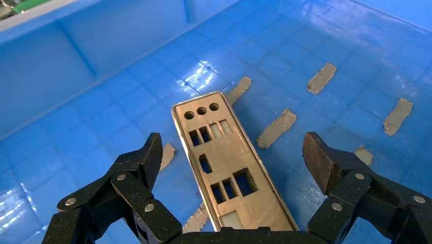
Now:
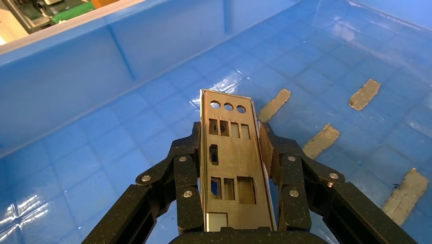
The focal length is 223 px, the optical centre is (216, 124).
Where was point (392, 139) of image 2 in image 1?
[344, 119]
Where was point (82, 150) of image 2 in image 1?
[45, 151]
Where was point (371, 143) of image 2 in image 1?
[325, 125]
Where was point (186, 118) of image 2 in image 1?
[150, 111]
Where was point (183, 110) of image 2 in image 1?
[147, 102]
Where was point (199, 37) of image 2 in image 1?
[160, 29]
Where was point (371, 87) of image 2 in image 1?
[328, 71]
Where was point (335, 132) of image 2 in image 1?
[293, 116]
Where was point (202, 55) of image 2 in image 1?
[165, 46]
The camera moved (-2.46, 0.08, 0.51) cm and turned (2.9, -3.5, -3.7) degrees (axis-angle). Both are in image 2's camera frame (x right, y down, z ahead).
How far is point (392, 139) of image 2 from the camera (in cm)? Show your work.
In image 1: (344, 119)
Lens distortion: small
With the camera's turn undone = (344, 119) rotated by (-2.9, 3.5, 3.7) degrees = (363, 139)
Shift in x = 363 - 392 = -29 px
Pixels from centre = 363 - 216 = 147 px
Depth = (focal length * move right - pixels from centre * move ahead) / shift = (223 * (-2.46) - 147 * 0.51) / (-29) = (-548.58 - 74.97) / (-29) = -623.55 / (-29) = 21.5 cm
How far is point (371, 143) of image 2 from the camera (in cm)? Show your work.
In image 1: (325, 125)
Lens distortion: small
With the camera's turn undone = (325, 125) rotated by (-2.9, 3.5, 3.7) degrees = (342, 144)
Shift in x = 342 - 371 = -29 px
Pixels from centre = 342 - 216 = 126 px
Depth = (focal length * move right - pixels from centre * move ahead) / shift = (223 * (-2.46) - 126 * 0.51) / (-29) = (-548.58 - 64.26) / (-29) = -612.84 / (-29) = 21.1 cm
